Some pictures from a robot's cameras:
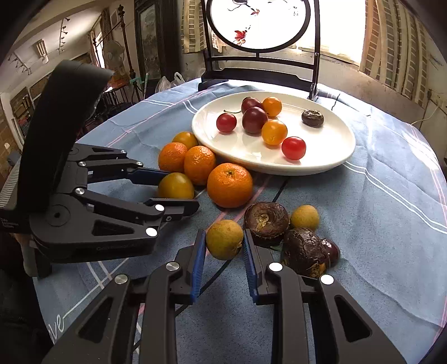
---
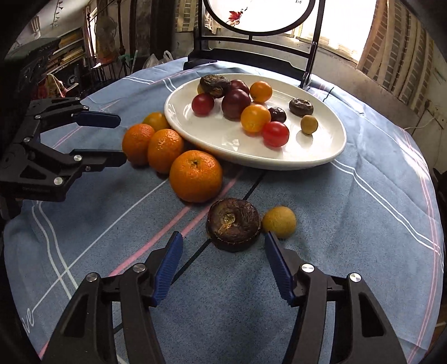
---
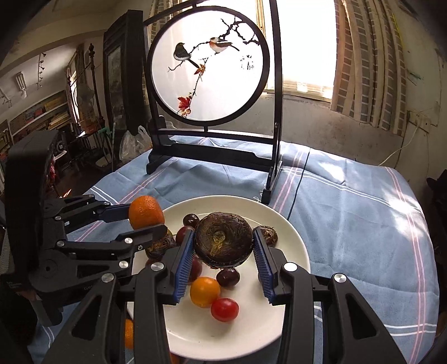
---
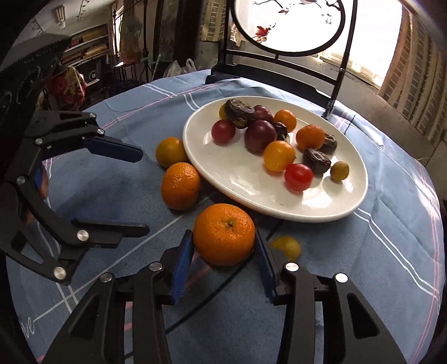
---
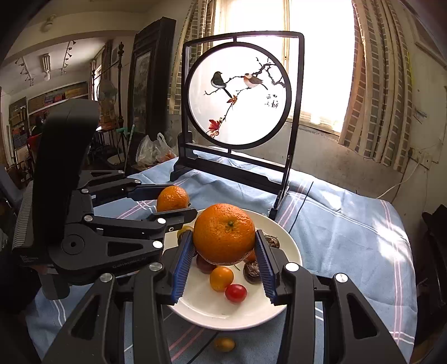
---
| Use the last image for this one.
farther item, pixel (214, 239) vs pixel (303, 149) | pixel (303, 149) |
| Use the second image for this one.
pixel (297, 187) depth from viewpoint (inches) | 6 |
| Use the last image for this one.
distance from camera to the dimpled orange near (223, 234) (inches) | 4 |
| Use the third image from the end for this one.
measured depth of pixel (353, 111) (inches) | 22 |
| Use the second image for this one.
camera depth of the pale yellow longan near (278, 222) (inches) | 5 |
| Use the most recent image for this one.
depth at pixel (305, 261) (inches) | 11 |
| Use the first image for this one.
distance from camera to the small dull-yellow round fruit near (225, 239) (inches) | 4 |
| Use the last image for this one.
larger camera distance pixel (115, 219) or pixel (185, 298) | pixel (185, 298) |
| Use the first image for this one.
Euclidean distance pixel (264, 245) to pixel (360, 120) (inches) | 16 |
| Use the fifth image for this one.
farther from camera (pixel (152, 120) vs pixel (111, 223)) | pixel (152, 120) |
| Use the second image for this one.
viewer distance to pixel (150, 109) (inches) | 10 |
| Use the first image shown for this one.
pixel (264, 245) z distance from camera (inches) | 5 |
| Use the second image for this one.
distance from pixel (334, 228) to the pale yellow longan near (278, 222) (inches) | 3 |
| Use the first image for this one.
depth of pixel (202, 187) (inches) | 8 |
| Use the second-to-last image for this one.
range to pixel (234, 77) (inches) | 19 |
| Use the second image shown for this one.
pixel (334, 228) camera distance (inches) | 5 |
